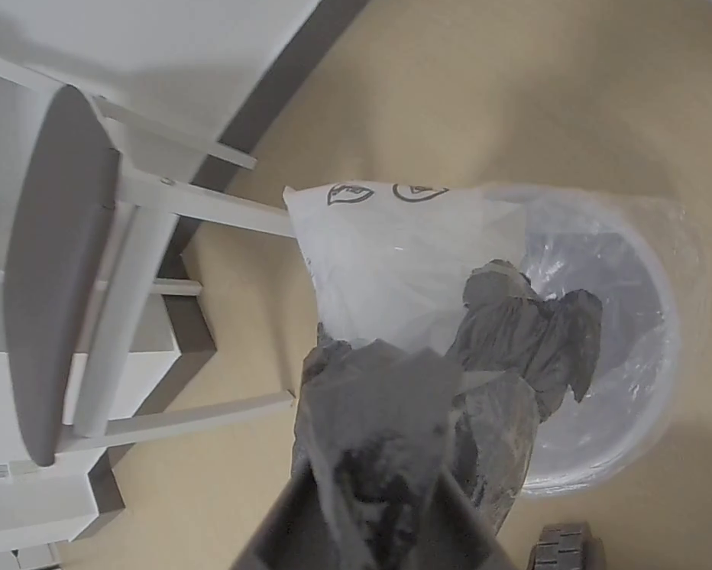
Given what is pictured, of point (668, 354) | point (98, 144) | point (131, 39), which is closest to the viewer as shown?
point (668, 354)

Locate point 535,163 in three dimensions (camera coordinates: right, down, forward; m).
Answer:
(0.251, -0.162, 0.498)

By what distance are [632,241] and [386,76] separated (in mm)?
554

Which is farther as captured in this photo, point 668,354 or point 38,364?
point 38,364

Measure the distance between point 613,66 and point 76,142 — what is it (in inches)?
26.28

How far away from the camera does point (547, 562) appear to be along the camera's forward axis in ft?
1.187

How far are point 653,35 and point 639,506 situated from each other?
24.62 inches

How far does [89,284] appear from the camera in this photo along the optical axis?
0.308 metres

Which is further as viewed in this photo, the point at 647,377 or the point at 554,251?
the point at 554,251

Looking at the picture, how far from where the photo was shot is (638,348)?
0.241 metres

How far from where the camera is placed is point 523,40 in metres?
0.500

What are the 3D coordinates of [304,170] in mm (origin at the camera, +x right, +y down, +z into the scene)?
(-102, -223, 747)

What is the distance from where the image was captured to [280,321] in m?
0.760

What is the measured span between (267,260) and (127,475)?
0.952 metres

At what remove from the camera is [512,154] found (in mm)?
518

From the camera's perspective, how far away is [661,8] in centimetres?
37.6

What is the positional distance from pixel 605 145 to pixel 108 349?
0.645m

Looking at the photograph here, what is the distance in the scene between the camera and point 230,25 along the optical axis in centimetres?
58.4

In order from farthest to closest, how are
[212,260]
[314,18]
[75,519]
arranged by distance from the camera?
[75,519] → [212,260] → [314,18]

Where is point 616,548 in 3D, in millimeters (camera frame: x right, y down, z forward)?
(331, 357, 415)

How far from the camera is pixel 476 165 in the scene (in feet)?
1.799

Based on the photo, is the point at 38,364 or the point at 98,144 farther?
the point at 38,364

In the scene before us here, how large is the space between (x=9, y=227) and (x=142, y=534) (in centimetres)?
102.4
